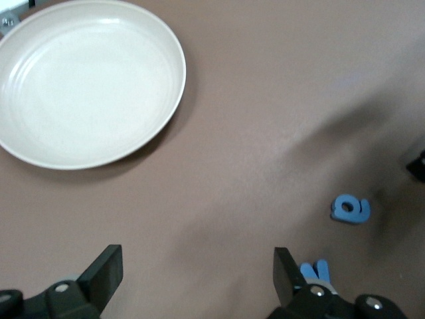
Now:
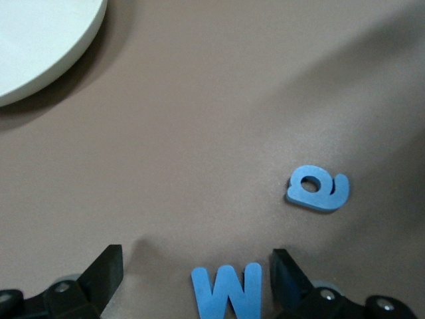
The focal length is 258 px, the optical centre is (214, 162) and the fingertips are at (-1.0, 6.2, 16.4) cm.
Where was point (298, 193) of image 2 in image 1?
[340, 212]
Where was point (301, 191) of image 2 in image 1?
[341, 211]
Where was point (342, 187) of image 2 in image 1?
[365, 208]
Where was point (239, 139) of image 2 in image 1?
[286, 175]
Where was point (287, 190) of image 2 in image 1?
[334, 211]
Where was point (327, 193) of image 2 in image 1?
[357, 212]
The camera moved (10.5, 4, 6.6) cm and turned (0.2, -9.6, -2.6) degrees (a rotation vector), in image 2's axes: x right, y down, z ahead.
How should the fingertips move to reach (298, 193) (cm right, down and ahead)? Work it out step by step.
Same point in image 1: (340, 212)
Lens distortion: small
Corrected for the turn = (340, 212) rotated by (-0.2, 9.6, 2.6) degrees = (396, 226)
Parallax in x = 396 - 298 = 98 px
Pixels from centre = 396 - 214 = 182 px
Depth = (focal length * move right - pixels from centre * move ahead) / parallax = (258 * 10.5 - 182 * 6.6) / 98 = (2709 - 1201.2) / 98 = 1507.8 / 98 = 15.4 cm
Right of the camera = (x - centre x) * depth / focal length = (298 - 214) * 15.4 / 258 = 5.0 cm
Down from the camera = (y - centre y) * depth / focal length = (193 - 162) * 15.4 / 258 = 1.9 cm
Offset = (right, down, depth) - fingertips = (5.0, 1.9, 15.4) - (-1.0, 6.2, 16.4) = (6.0, -4.3, -1.0) cm
Between the fingers? no
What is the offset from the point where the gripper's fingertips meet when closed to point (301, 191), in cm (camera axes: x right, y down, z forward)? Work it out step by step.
Same point in image 1: (341, 211)
Lens distortion: small
Corrected for the turn = (341, 211) rotated by (-0.2, 9.6, 2.6) degrees = (397, 225)
Parallax in x = 397 - 301 = 96 px
Pixels from centre = 397 - 214 = 183 px
Depth = (focal length * move right - pixels from centre * move ahead) / parallax = (258 * 10.5 - 183 * 6.6) / 96 = (2709 - 1207.8) / 96 = 1501.2 / 96 = 15.6 cm
Right of the camera = (x - centre x) * depth / focal length = (301 - 214) * 15.6 / 258 = 5.3 cm
Down from the camera = (y - centre y) * depth / focal length = (191 - 162) * 15.6 / 258 = 1.8 cm
Offset = (right, down, depth) - fingertips = (5.3, 1.8, 15.6) - (-1.0, 6.2, 16.4) = (6.3, -4.4, -0.8) cm
Between the fingers? no
